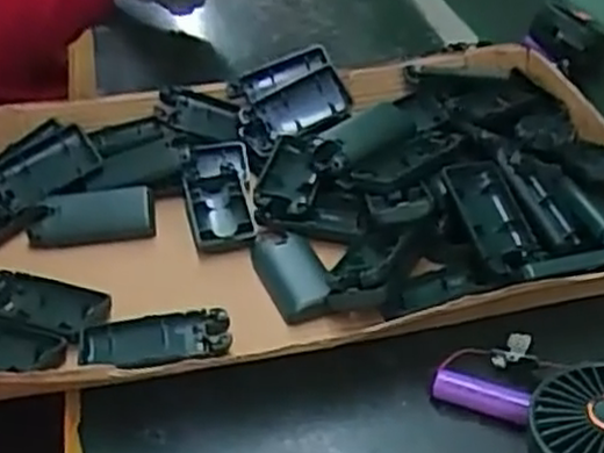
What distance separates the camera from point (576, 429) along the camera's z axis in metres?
0.427

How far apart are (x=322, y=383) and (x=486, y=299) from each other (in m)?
0.117

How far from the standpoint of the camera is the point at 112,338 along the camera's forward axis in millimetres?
558

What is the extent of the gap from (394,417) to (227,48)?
66.0 centimetres

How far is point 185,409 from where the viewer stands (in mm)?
523

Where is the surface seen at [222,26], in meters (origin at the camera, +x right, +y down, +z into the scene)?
(-0.092, -0.235, 1.032)

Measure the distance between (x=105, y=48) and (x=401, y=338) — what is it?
60.9cm

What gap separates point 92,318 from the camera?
0.573m

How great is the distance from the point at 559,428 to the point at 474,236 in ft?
0.592

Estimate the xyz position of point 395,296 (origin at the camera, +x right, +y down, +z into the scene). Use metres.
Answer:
(0.062, 0.047, 0.557)

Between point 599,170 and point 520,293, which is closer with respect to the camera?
point 520,293

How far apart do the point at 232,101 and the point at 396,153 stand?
16.6 centimetres

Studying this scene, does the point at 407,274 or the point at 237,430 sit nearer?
the point at 237,430

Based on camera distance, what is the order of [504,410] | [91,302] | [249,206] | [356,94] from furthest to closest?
1. [356,94]
2. [249,206]
3. [91,302]
4. [504,410]

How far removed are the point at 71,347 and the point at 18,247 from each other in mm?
132

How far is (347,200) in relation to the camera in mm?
666

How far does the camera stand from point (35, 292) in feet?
1.999

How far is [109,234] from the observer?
0.658 m

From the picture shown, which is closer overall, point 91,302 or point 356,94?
point 91,302

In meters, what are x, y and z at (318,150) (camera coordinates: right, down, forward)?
(0.014, -0.059, 0.670)

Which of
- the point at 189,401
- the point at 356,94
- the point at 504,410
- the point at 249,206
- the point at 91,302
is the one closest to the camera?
the point at 504,410

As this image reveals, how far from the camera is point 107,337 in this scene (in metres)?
0.559

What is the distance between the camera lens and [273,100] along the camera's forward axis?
0.747 meters
